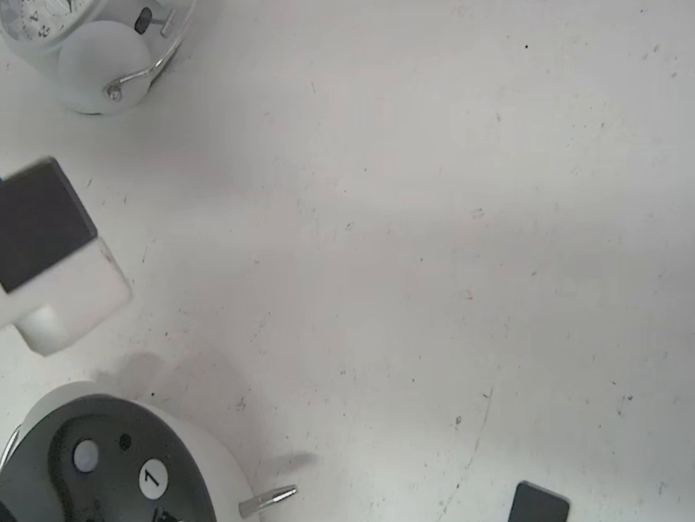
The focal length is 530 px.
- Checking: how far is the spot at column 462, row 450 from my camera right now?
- 20.9 cm
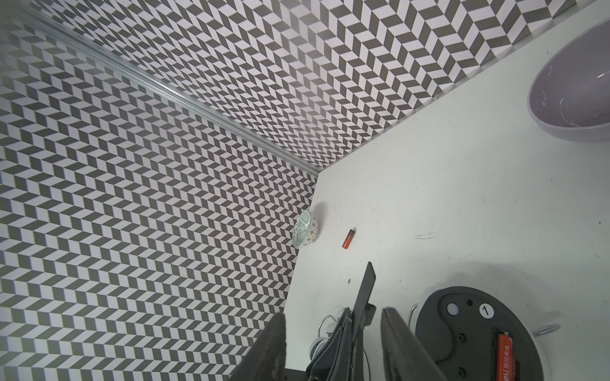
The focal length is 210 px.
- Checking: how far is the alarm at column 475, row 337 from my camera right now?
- 21.2 cm
